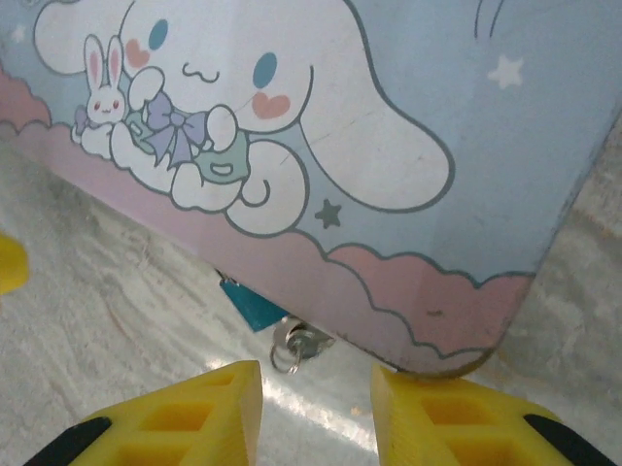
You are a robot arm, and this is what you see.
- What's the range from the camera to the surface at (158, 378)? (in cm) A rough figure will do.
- 18 centimeters.
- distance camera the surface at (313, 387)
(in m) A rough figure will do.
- 0.15 meters.
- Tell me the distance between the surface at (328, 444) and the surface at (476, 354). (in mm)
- 105 millimeters.
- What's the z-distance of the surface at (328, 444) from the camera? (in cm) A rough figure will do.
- 15 centimeters.
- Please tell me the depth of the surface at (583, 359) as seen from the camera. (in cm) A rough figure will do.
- 12 centimeters.
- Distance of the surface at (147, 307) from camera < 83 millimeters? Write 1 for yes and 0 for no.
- 0
